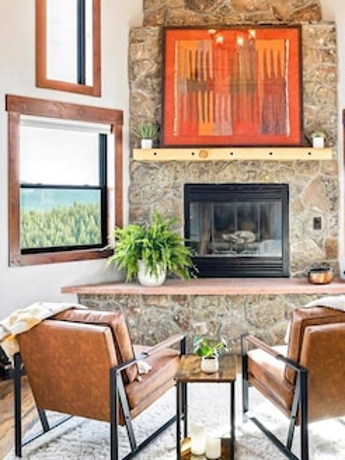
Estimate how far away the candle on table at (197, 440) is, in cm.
256.8
